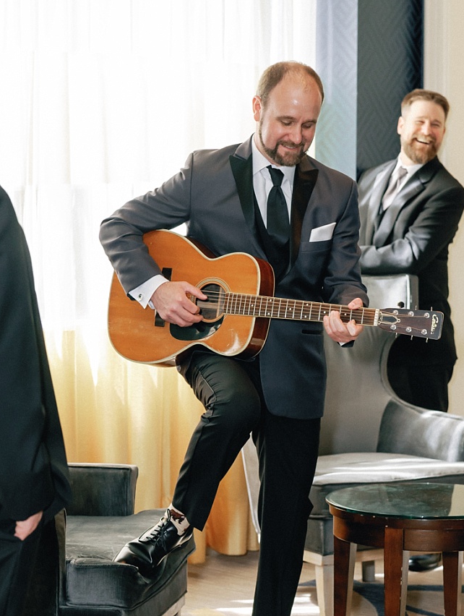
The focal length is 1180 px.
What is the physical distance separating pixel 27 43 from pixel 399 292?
1.58 m

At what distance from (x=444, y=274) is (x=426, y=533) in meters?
1.71

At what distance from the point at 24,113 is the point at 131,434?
4.05 feet

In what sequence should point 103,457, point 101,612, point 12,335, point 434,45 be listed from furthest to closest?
point 434,45
point 103,457
point 101,612
point 12,335

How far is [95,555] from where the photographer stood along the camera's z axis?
2823 mm

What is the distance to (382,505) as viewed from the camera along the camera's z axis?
10.1 ft

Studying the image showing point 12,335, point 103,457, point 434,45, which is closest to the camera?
point 12,335

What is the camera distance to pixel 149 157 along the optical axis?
14.6 ft

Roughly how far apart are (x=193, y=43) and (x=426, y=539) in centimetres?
237

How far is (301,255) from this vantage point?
3031 millimetres

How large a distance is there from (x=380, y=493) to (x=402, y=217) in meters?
1.46

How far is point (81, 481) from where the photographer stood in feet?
11.0

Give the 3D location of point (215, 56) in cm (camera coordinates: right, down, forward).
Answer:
(-6, -96, 464)

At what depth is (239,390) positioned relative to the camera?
287 cm

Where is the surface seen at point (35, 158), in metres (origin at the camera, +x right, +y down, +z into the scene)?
(-0.69, -0.52, 4.15)

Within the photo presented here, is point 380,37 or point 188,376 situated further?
point 380,37

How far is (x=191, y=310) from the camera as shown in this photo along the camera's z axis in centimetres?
300

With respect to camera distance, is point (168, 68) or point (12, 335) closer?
point (12, 335)

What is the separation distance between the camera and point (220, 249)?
309 centimetres

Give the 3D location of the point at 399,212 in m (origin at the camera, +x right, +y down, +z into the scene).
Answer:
(0.62, -0.35, 4.43)

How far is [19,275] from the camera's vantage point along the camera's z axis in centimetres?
184

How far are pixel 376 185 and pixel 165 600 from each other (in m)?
2.13
